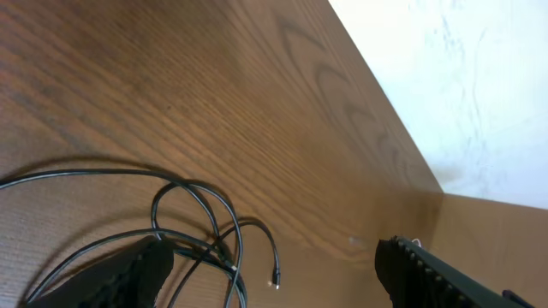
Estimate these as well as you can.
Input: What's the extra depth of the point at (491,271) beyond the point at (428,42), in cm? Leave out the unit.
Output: 37.4
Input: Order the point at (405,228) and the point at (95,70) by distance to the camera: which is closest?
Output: point at (95,70)
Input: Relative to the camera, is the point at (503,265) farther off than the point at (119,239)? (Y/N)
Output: Y
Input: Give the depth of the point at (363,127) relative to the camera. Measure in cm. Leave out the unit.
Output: 53.9
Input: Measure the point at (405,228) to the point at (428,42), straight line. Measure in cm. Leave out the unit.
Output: 50.6
